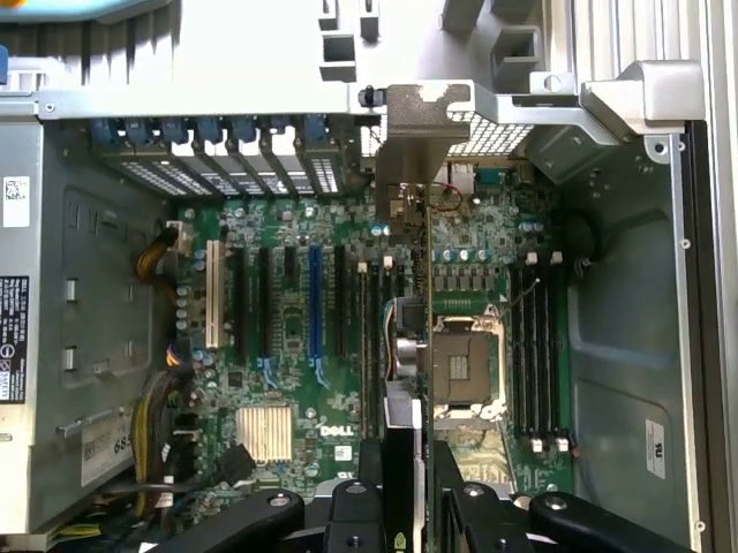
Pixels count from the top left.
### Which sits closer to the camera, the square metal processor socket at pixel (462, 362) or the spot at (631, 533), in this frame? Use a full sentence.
Out of the square metal processor socket at pixel (462, 362) and the spot at (631, 533), closest to the camera is the spot at (631, 533).

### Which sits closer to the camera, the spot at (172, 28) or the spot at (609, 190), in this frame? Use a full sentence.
Out of the spot at (172, 28) and the spot at (609, 190), closest to the camera is the spot at (609, 190).

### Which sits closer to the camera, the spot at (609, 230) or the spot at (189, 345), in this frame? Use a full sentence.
Out of the spot at (609, 230) and the spot at (189, 345), closest to the camera is the spot at (609, 230).

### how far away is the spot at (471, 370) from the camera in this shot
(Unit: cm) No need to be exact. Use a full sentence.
Looking through the camera, the spot at (471, 370) is about 37 cm away.

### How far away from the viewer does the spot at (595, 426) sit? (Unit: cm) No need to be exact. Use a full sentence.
Looking through the camera, the spot at (595, 426) is about 33 cm away.

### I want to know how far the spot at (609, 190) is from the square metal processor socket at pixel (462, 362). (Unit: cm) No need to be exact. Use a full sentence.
Going straight from the spot at (609, 190) to the square metal processor socket at pixel (462, 362) covers 17 cm.

